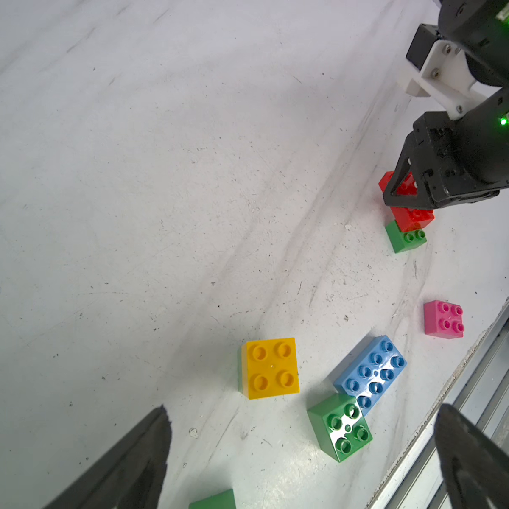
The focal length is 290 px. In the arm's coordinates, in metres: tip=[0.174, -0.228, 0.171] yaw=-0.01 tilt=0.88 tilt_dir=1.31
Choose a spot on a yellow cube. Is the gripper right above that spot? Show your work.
Yellow cube: at (269, 368)
Spot straight below the gripper: (251, 400)
Error right in the image ≈ 0.011 m
Error up in the image ≈ 0.017 m
Image right, in the arm's axes = (cos(yaw), sin(yaw)) = (cos(-0.01), sin(-0.01)) = (1.000, -0.010)
Image up, in the arm's axes = (-sin(yaw), cos(yaw)) = (0.010, 1.000)
Move = error right × image right + error up × image up = 0.011 × (1.000, -0.010) + 0.017 × (0.010, 1.000) = (0.011, 0.017) m
New position = tip + move = (0.174, -0.228) + (0.011, 0.017) = (0.185, -0.211) m
Length of the move = √(0.011² + 0.017²) = 0.02025 m
Lined up (within 0.02 m)? 0.02025 ≥ 0.02, so no
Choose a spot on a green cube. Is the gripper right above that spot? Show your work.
Green cube: at (405, 238)
Spot straight below the gripper: (251, 400)
Error right in the image ≈ 0.167 m
Error up in the image ≈ 0.141 m
Image right, in the arm's axes = (cos(yaw), sin(yaw)) = (cos(-0.01), sin(-0.01)) = (1.000, -0.010)
Image up, in the arm's axes = (-sin(yaw), cos(yaw)) = (0.010, 1.000)
Move = error right × image right + error up × image up = 0.167 × (1.000, -0.010) + 0.141 × (0.010, 1.000) = (0.168, 0.139) m
New position = tip + move = (0.174, -0.228) + (0.168, 0.139) = (0.342, -0.089) m
Length of the move = √(0.168² + 0.139²) = 0.218 m
Lined up (within 0.02 m)? 0.218 ≥ 0.02, so no
